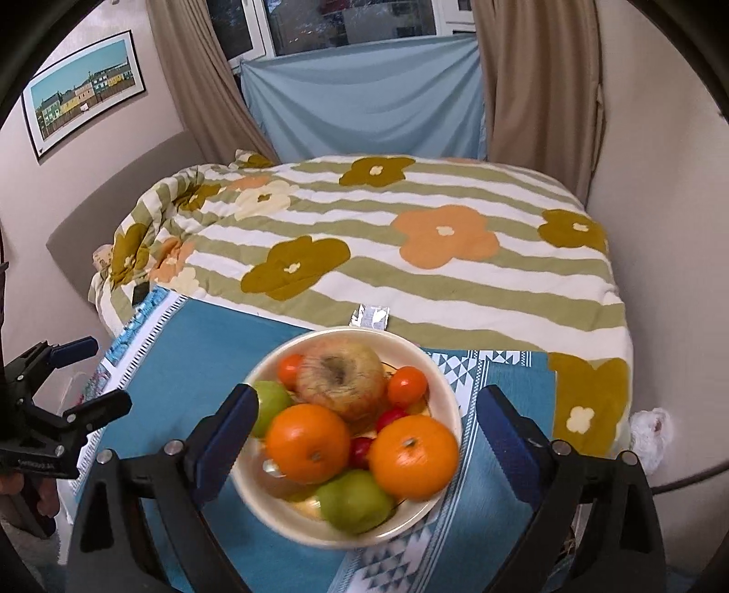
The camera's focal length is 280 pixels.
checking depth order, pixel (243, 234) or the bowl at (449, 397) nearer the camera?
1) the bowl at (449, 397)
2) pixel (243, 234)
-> 1
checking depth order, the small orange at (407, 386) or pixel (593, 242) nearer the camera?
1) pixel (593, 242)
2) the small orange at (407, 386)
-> 2
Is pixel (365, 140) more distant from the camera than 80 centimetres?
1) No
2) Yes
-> 2
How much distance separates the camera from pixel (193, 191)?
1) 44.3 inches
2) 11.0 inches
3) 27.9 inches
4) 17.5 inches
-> 1
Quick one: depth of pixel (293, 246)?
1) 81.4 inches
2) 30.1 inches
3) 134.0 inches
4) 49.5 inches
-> 2
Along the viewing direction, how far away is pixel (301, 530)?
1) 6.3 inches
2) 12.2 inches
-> 1
